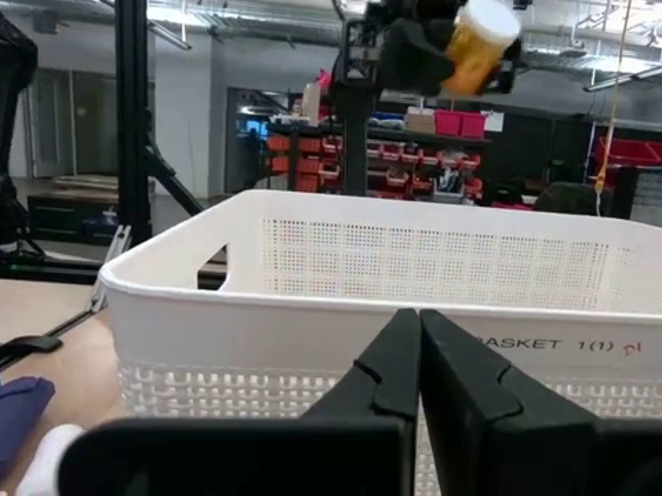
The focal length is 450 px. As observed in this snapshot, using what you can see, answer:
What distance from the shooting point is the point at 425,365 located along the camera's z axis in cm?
8.7

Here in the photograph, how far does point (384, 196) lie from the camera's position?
2292 millimetres

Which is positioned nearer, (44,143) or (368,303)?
(368,303)

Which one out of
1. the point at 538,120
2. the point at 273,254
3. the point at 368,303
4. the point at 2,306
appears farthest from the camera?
the point at 538,120

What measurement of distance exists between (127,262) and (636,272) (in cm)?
40.9

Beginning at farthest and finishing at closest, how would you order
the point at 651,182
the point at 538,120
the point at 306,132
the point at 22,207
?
the point at 538,120 > the point at 306,132 > the point at 651,182 > the point at 22,207

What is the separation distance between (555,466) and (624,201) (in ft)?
8.548

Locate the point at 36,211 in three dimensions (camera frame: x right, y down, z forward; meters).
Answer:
(-2.273, -0.283, 3.667)

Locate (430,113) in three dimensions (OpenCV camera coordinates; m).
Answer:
(0.496, -0.662, 2.160)

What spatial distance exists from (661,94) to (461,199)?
3.668m

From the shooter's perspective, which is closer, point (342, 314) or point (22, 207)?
point (342, 314)

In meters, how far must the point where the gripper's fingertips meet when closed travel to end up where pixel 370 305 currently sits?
0.028

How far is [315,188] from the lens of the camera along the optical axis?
2.576 m

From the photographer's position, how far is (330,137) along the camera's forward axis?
95.99 inches

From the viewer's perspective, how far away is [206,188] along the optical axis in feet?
16.462

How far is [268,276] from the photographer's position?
0.407 m

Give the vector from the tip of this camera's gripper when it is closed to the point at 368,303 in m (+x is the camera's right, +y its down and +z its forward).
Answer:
(-0.009, -0.002, 0.027)

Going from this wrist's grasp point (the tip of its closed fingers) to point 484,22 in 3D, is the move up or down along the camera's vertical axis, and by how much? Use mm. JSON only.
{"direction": "up", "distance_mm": 200}

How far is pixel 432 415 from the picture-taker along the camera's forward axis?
85 millimetres

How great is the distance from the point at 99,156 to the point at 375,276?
16.752 feet

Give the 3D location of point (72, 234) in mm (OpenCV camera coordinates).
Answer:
(-2015, -102, 3683)

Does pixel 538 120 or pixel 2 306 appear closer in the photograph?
pixel 2 306

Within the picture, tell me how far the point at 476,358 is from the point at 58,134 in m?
5.607

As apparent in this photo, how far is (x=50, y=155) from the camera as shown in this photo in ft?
15.790

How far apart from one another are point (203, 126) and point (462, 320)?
16.906 ft

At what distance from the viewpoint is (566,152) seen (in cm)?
358.3

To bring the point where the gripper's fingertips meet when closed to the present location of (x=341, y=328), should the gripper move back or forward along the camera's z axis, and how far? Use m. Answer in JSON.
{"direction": "forward", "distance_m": 0.028}
